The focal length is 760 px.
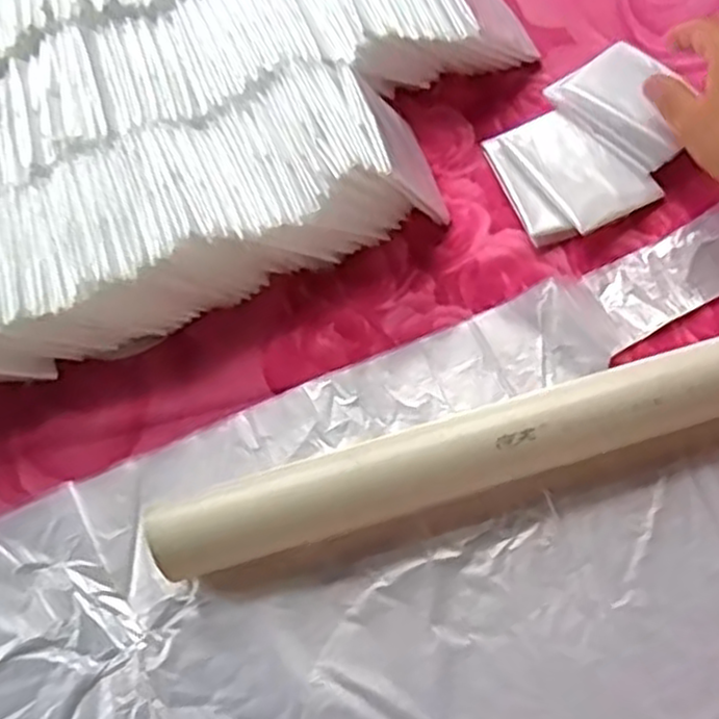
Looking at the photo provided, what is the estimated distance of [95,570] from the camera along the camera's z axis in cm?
40.5

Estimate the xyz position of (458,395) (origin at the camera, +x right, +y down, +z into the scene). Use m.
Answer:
(0.057, 0.021, 0.412)

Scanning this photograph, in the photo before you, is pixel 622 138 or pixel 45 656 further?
pixel 622 138

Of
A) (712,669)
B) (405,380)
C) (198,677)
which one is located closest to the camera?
(712,669)

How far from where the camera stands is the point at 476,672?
34.5 cm

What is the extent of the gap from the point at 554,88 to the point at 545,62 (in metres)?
0.046

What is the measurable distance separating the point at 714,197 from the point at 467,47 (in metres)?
0.172

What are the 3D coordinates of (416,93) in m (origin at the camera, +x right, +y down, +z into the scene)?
(0.042, -0.166, 0.508)

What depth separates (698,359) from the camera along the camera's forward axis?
0.351 meters

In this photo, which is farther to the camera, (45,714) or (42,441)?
(42,441)

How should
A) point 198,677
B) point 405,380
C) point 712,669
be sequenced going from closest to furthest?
point 712,669, point 198,677, point 405,380

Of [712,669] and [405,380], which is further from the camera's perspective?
[405,380]

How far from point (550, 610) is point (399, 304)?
0.189 m

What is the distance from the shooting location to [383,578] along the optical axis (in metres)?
0.375

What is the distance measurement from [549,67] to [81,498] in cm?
38.1

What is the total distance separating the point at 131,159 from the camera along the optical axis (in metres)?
0.450

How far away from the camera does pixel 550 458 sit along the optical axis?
0.351 m

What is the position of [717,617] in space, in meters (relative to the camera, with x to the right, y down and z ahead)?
(0.172, 0.124, 0.329)

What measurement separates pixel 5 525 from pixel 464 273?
275mm

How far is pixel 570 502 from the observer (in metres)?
0.371

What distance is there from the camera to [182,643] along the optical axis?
1.230 feet

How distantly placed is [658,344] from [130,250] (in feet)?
0.914

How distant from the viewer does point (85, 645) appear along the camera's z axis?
0.390 metres
